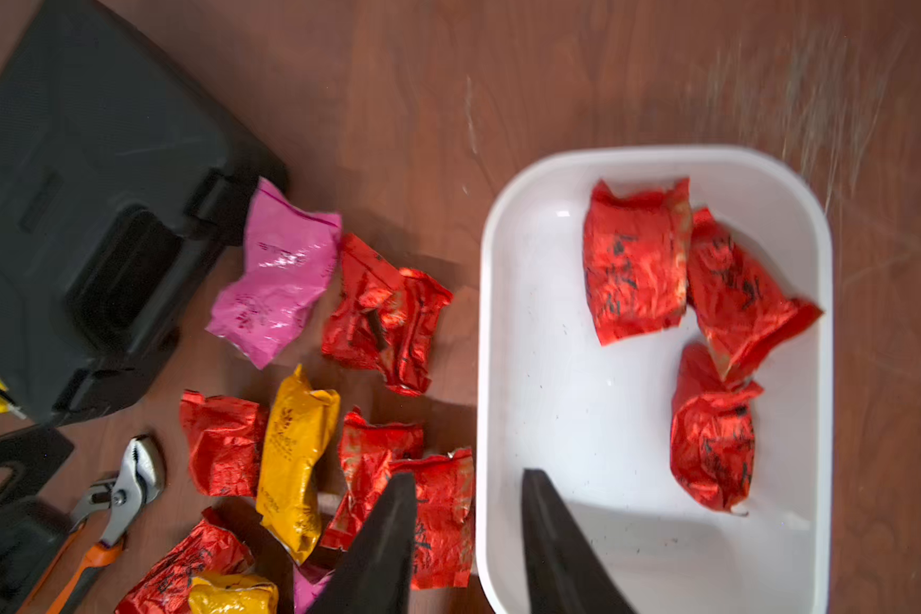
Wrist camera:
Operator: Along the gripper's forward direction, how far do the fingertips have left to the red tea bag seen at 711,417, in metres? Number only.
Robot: 0.095
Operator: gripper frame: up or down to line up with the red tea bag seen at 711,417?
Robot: down
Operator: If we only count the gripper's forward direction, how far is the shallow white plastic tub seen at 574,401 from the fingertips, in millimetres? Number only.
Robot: 128
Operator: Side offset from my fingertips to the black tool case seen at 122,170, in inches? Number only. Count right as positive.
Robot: -9.0
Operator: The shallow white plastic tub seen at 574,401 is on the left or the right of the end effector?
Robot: right
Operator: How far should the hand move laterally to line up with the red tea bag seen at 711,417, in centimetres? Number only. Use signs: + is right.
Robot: 13.9
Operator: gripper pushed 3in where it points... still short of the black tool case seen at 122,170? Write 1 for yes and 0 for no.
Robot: 1
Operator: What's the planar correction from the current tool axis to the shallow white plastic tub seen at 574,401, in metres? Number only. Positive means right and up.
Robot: [0.069, -0.086]
